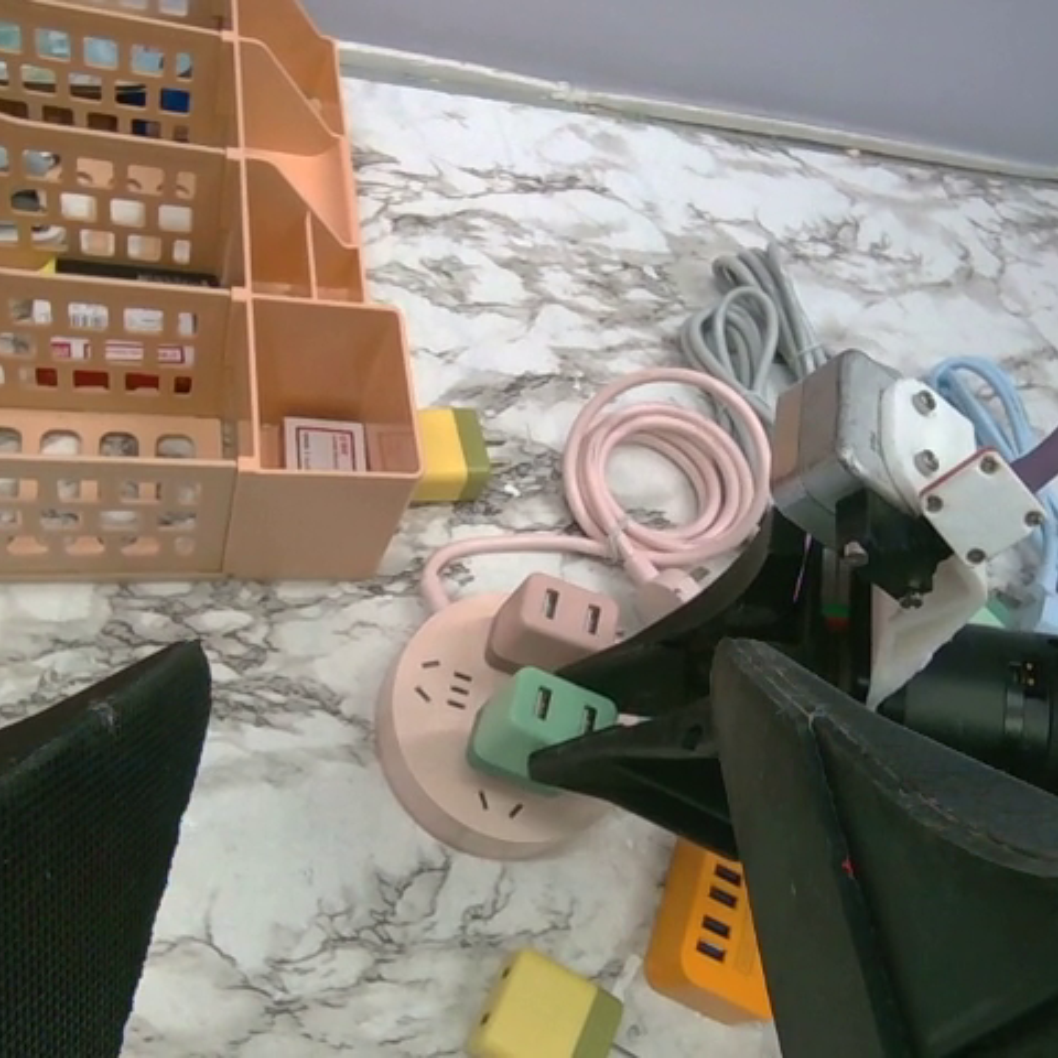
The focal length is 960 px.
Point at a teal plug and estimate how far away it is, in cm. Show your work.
Pixel: (541, 710)
Opposite edges: (518, 783), (563, 680)
Span in the image = sqrt((563 - 518)^2 + (783 - 680)^2) = 112 px
Physical span ≈ 4.1 cm
Depth = focal length * physical span / span in the image = 960 * 4.1 / 112 = 35.1 cm
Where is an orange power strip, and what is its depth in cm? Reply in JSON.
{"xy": [702, 946], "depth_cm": 37.3}
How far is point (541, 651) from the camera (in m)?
0.37
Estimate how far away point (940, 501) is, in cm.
19.9
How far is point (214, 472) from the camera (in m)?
0.34
